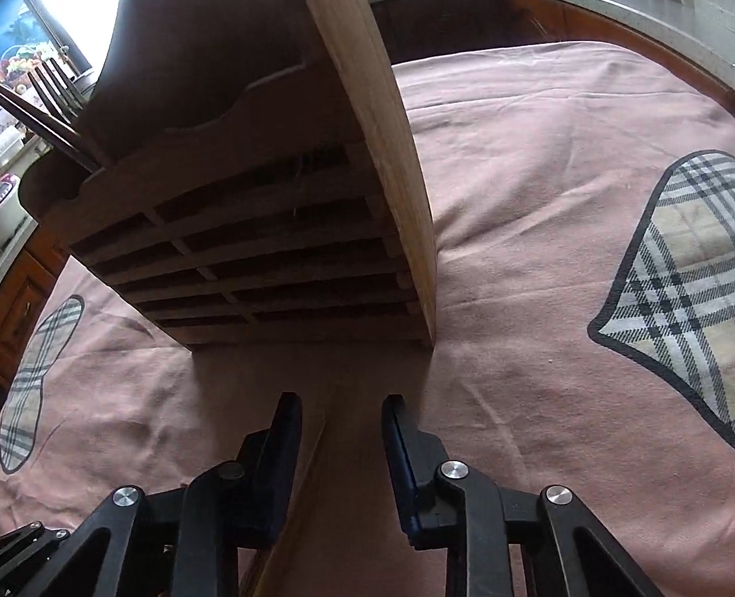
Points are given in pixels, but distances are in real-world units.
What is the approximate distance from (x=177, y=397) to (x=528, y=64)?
1.355 feet

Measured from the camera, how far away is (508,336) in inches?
5.32

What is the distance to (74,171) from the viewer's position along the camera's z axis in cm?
10.8

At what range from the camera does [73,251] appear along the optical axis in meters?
0.12

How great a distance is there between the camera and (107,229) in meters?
0.10

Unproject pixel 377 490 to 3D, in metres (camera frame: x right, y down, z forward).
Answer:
(0.005, 0.068, 0.114)

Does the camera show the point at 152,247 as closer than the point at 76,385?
Yes

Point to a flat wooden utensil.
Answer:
(279,551)

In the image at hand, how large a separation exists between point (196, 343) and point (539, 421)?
167mm

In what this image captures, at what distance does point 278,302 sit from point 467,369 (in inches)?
3.02

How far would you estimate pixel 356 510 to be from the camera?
0.11 metres

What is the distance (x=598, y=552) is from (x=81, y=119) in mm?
170

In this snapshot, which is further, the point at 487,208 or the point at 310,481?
the point at 487,208

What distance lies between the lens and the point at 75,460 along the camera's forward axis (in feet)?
0.52

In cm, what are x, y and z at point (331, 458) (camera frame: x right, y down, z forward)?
(-1.3, 6.1, 12.6)

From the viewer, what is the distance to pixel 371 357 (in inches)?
5.82

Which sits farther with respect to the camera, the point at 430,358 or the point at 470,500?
the point at 430,358

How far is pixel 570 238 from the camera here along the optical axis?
0.15 meters
